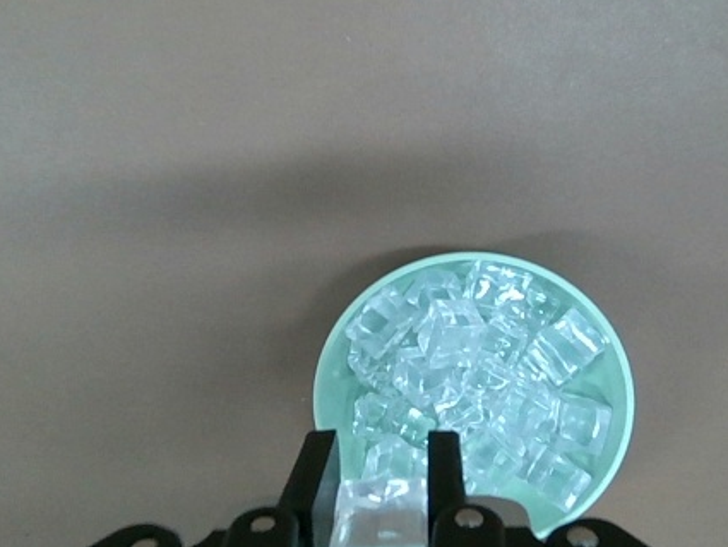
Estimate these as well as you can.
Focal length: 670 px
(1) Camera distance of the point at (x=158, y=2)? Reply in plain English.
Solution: Relative to the camera, the point at (x=158, y=2) sits at a depth of 30.8 cm.
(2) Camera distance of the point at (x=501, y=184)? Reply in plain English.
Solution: Relative to the camera, the point at (x=501, y=184) sits at a depth of 30.7 cm.
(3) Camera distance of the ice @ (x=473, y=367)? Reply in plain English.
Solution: Relative to the camera, the ice @ (x=473, y=367) sits at a depth of 29.2 cm.
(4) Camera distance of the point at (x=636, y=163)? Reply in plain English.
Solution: Relative to the camera, the point at (x=636, y=163) sits at a depth of 29.5 cm.
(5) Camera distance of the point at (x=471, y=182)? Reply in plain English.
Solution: Relative to the camera, the point at (x=471, y=182) sits at a depth of 30.8 cm.
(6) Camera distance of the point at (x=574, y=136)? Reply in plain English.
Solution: Relative to the camera, the point at (x=574, y=136) sits at a depth of 29.6 cm.
